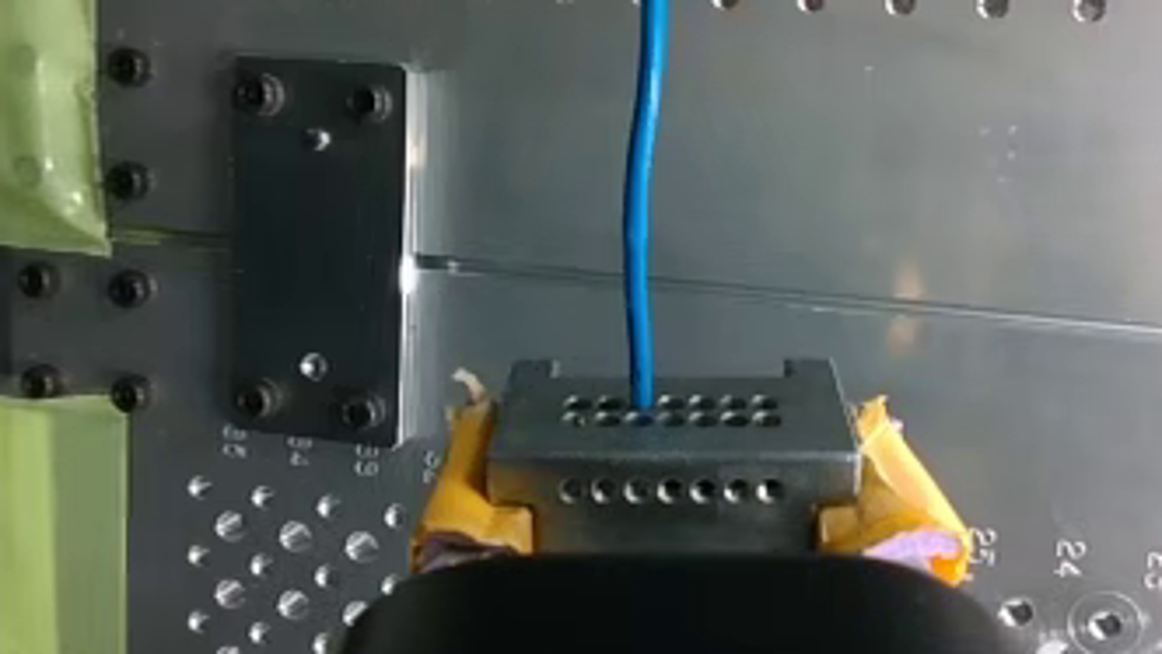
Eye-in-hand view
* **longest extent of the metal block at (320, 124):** 0.097 metres
